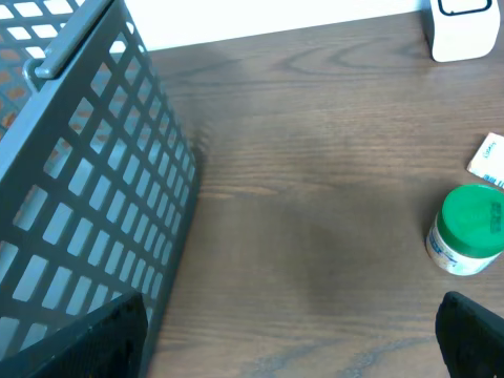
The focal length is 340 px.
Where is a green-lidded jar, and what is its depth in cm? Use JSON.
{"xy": [474, 230], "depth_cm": 30.3}
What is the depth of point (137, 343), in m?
0.094
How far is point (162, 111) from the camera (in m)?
0.345
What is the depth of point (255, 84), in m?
0.563
